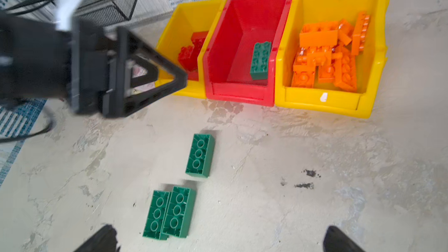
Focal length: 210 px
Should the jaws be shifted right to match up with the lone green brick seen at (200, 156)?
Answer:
nope
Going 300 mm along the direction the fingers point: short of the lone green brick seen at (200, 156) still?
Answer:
nope
